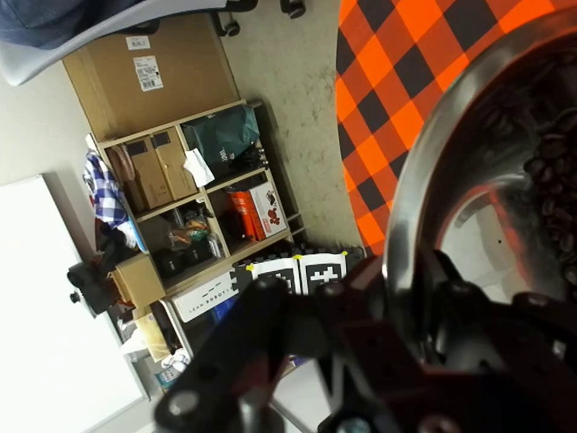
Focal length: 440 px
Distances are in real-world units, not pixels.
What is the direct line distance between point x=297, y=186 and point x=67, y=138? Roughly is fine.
1.2 m.
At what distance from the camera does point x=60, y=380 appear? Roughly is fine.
2.5 m.
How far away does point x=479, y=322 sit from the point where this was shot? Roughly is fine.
0.1 m.
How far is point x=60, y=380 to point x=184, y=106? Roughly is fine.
1.6 m.
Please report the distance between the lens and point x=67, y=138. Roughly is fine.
2.4 m.
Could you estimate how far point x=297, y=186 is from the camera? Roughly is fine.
2.4 m.
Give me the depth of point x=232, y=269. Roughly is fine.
2.4 m.
